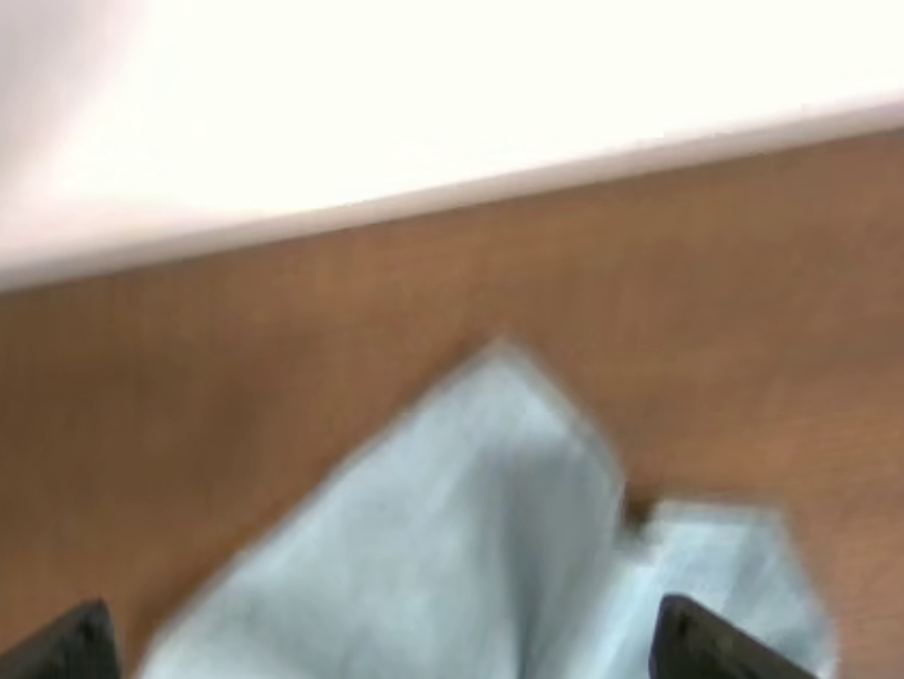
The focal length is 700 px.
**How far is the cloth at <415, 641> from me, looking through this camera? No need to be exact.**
approximately 19 cm

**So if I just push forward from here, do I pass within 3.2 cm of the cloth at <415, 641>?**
nope

